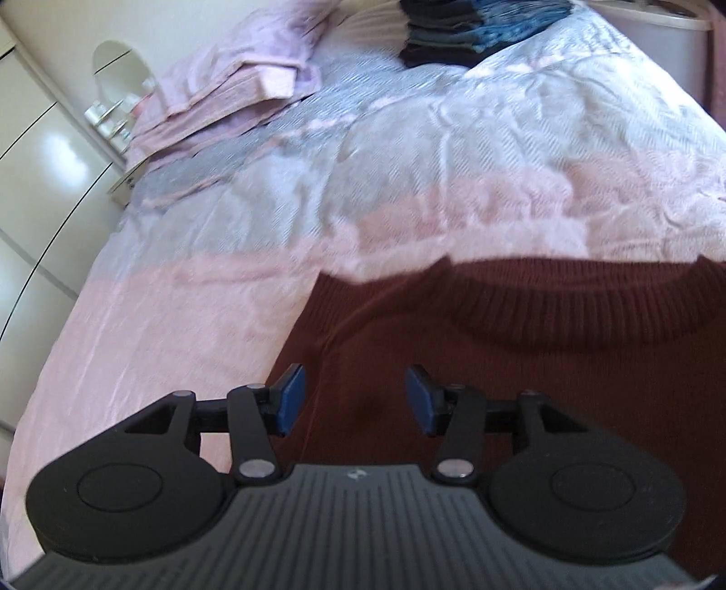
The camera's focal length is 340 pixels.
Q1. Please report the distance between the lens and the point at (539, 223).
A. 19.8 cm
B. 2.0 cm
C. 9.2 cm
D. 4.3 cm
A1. A

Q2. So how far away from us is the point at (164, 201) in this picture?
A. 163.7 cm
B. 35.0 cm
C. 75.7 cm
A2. C

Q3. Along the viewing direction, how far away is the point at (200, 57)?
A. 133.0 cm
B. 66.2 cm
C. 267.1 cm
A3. B

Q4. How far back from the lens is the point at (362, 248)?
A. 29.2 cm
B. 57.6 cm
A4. A

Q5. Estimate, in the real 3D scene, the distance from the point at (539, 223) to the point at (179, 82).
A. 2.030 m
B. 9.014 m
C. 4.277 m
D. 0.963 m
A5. D

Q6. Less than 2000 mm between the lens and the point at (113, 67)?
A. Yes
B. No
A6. A

